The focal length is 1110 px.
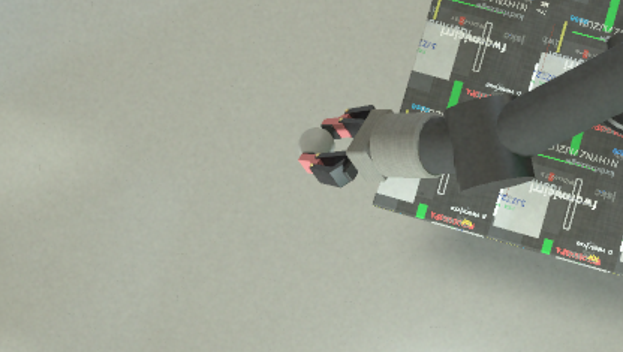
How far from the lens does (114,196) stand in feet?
7.325

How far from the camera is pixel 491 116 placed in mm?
1108

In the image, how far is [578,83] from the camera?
3.457 feet

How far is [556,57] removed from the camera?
137.7 cm

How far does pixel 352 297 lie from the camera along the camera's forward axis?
2.131 metres

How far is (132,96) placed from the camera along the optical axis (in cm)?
225.3
